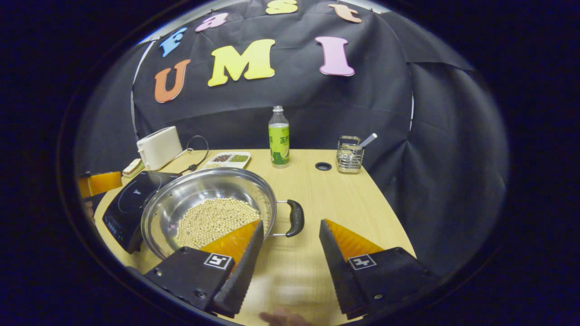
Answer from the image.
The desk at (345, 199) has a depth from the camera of 33.1 centimeters.
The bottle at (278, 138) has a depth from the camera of 42.3 centimeters.
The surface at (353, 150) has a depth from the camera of 40.2 centimeters.
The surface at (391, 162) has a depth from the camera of 71.4 centimeters.
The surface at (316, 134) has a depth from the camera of 69.2 centimeters.
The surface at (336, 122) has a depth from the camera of 65.5 centimeters.
